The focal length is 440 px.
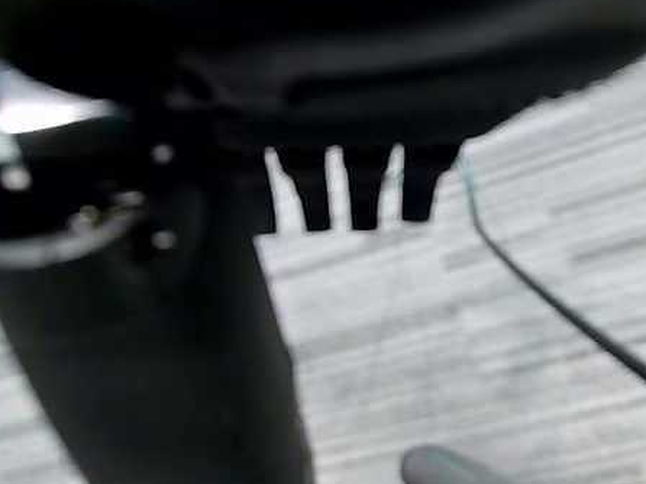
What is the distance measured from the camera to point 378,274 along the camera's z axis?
65.5 cm

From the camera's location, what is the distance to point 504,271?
23.26 inches

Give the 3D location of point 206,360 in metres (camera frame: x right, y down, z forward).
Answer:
(-0.017, 0.017, 0.067)

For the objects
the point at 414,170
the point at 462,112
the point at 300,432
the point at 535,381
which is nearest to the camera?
the point at 462,112

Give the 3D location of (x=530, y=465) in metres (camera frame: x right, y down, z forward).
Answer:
(0.253, 0.272, 0.523)

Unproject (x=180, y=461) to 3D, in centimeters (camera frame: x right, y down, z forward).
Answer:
(-2.3, 3.5, 7.3)

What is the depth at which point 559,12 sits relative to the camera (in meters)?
0.05

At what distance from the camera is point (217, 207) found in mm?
65

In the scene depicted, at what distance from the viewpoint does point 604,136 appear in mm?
588

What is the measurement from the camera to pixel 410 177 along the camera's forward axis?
12.5cm

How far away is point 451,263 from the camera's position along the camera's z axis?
620mm

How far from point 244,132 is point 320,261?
0.63 metres

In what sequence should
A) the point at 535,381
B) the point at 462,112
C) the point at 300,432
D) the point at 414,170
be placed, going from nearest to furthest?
the point at 462,112 < the point at 300,432 < the point at 414,170 < the point at 535,381

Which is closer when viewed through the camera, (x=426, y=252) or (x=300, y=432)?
(x=300, y=432)

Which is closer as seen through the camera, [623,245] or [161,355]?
[161,355]

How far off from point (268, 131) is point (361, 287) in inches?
23.83

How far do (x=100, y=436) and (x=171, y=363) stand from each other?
18 mm

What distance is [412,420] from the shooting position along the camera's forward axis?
1.911 ft

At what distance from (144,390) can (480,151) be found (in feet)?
2.16

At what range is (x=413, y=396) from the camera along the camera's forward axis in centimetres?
59.0

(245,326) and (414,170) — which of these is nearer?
(245,326)

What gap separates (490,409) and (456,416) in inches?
1.72
